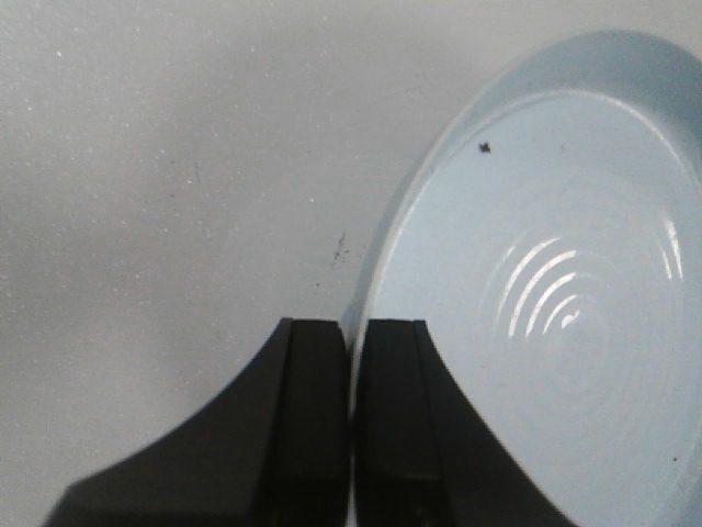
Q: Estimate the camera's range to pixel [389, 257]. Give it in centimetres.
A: 13.8 centimetres
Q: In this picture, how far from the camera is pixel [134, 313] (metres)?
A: 0.165 metres
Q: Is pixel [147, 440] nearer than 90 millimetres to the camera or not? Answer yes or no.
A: no
